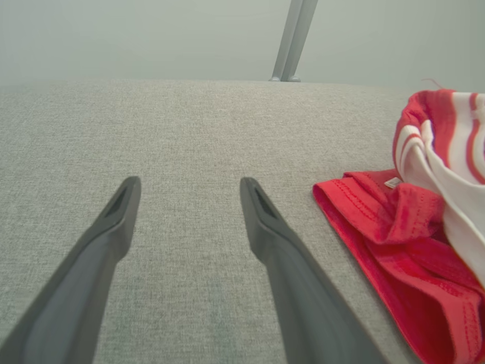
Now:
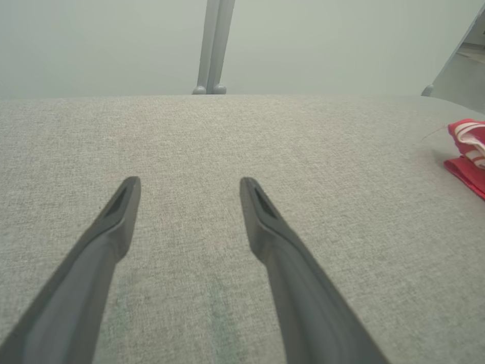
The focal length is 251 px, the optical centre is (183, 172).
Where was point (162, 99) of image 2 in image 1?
[259, 83]
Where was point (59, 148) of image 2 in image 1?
[186, 114]
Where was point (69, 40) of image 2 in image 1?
[166, 32]
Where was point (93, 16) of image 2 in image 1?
[189, 10]
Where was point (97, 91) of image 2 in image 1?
[181, 78]
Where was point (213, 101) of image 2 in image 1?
[305, 86]
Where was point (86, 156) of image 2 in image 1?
[208, 121]
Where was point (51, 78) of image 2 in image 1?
[145, 66]
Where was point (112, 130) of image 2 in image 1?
[223, 105]
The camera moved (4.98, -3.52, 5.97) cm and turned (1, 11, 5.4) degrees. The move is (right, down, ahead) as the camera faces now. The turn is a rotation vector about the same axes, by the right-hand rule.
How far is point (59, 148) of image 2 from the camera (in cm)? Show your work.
Match in image 1: (186, 114)
Lens distortion: small
Corrected for the turn = (186, 114) rotated by (-1, -11, -5.4) degrees = (132, 120)
Shift in x = 132 − 59 = 73 px
Pixels from centre = 132 − 183 = -51 px
Depth = (focal length × move right − pixels from centre × move ahead) / shift = (251 × 4.98 − (-51) × 5.97) / 73 = (1249.98 − (-304.47)) / 73 = 1554.45 / 73 = 21.3 cm
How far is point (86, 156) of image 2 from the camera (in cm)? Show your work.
Match in image 1: (208, 121)
Lens distortion: small
Corrected for the turn = (208, 121) rotated by (-1, -11, -5.4) degrees = (155, 126)
Shift in x = 155 − 86 = 69 px
Pixels from centre = 155 − 183 = -28 px
Depth = (focal length × move right − pixels from centre × move ahead) / shift = (251 × 4.98 − (-28) × 5.97) / 69 = (1249.98 − (-167.16)) / 69 = 1417.14 / 69 = 20.5 cm
